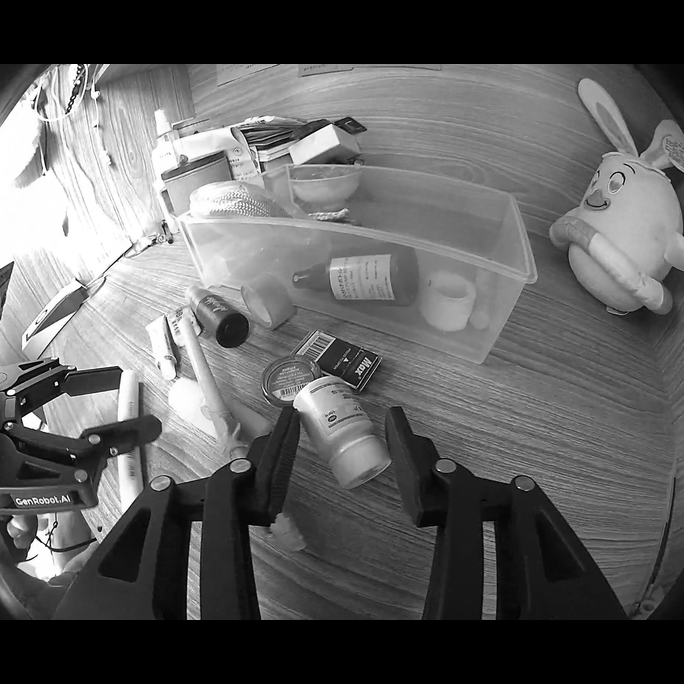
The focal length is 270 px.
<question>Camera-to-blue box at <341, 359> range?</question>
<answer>16.0 centimeters</answer>
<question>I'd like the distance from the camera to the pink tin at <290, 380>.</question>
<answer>14.8 centimeters</answer>
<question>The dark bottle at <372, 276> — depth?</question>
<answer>14.8 centimeters</answer>
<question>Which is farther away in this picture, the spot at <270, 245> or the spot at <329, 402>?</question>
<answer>the spot at <270, 245></answer>
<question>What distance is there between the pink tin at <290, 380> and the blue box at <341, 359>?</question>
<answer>3.3 centimeters</answer>
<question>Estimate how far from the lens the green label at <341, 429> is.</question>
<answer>10.7 centimeters</answer>
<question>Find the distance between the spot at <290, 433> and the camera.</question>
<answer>9.8 centimeters</answer>
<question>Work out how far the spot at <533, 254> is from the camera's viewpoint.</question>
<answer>25.1 centimeters</answer>
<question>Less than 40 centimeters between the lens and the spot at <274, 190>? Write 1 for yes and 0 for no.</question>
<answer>1</answer>
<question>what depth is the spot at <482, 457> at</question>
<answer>11.8 centimeters</answer>
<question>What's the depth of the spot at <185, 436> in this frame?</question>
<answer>13.6 centimeters</answer>
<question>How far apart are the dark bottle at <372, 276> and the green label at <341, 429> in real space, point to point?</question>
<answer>8.5 centimeters</answer>
